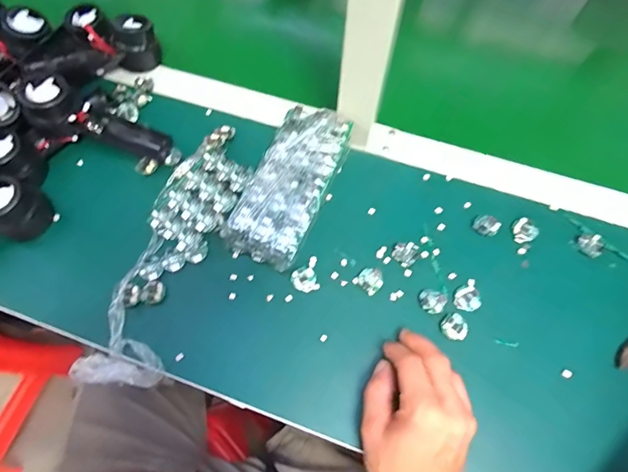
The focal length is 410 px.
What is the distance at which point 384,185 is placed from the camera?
0.461 m

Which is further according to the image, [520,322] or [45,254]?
[45,254]

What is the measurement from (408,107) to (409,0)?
260mm

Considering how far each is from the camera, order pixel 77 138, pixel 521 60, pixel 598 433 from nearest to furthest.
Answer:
pixel 598 433
pixel 77 138
pixel 521 60

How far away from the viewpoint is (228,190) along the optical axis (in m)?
0.426

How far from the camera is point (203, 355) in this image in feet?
1.282

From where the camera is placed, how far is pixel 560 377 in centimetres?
38.5

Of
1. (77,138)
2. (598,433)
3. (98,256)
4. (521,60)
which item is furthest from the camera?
(521,60)

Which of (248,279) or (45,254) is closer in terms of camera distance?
(248,279)

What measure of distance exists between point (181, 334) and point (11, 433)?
0.765 meters

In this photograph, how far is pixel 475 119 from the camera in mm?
952

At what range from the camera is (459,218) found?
0.444 metres

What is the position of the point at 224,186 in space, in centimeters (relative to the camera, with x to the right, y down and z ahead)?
(-9.5, -5.2, 42.9)

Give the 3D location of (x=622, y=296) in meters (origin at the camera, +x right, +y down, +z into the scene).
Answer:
(0.304, 0.060, 0.414)

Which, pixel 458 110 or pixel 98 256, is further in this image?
pixel 458 110

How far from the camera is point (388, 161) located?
1.555ft

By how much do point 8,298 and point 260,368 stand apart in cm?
31.1

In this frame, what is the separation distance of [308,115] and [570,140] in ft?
2.319

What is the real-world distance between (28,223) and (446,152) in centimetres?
46.2

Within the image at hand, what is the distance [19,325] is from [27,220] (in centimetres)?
56.1

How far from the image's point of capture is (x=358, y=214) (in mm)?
447

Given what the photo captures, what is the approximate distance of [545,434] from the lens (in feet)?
1.209

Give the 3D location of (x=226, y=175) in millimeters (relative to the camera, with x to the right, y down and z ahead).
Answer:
(-94, -65, 433)
